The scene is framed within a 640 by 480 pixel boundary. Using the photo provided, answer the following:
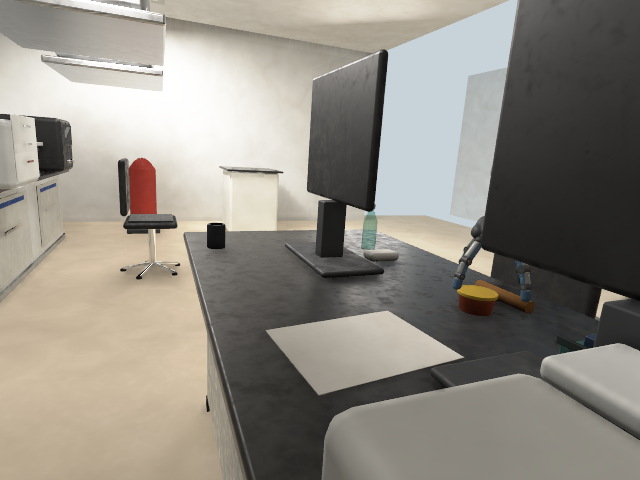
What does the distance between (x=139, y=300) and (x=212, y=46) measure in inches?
187.55

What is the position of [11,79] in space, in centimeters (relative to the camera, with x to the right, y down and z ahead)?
(-432.6, -225.0, 550.3)

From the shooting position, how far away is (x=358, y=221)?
790.1 cm

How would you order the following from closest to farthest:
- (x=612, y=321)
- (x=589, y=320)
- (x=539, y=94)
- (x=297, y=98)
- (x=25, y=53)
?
(x=612, y=321) → (x=539, y=94) → (x=589, y=320) → (x=25, y=53) → (x=297, y=98)

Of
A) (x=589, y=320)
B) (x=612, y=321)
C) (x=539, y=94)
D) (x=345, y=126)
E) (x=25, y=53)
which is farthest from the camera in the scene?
(x=25, y=53)

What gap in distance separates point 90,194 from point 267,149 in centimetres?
294.7

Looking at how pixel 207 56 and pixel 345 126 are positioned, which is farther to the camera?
pixel 207 56

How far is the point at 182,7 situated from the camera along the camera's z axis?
555.7 cm

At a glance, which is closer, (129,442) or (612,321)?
(612,321)

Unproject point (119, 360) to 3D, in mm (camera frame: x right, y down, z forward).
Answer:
(-1203, 723, 2354)

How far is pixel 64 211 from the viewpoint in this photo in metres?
6.094

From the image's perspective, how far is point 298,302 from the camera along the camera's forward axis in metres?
1.057

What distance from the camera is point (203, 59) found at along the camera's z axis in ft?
20.784

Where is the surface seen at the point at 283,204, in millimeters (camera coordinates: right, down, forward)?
(-686, -667, 7374)

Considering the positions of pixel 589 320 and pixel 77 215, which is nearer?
pixel 589 320

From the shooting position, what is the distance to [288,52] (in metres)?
6.797

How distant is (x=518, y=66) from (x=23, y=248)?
4.248 metres

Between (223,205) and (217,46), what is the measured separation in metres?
2.572

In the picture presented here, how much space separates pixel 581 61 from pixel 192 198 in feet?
22.011

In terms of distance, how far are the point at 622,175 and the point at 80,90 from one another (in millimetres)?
6951

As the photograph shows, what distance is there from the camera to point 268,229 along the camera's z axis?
619.5cm

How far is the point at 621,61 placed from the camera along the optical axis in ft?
1.709

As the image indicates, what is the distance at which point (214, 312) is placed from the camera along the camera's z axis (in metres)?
0.959
